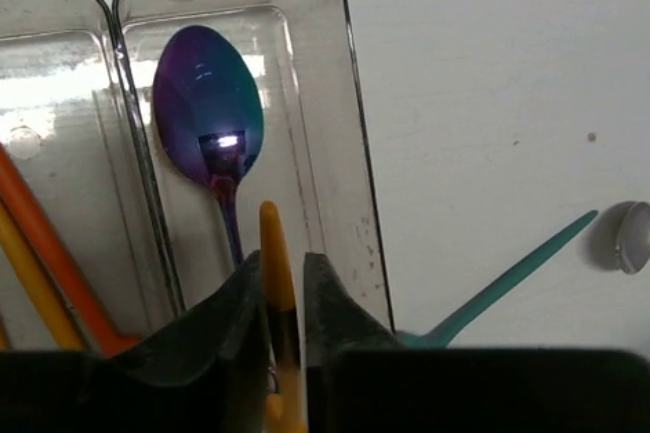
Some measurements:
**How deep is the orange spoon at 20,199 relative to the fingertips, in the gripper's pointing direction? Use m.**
0.049

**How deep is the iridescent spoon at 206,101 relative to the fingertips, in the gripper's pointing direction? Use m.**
0.083

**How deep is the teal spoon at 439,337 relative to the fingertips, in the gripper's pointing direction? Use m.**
0.045

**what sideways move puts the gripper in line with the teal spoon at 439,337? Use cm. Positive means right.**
+7.4

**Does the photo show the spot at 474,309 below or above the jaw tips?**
below

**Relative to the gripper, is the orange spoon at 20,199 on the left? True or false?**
true

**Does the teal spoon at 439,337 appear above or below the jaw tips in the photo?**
below

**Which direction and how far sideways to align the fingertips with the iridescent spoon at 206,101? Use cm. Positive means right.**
-3.5

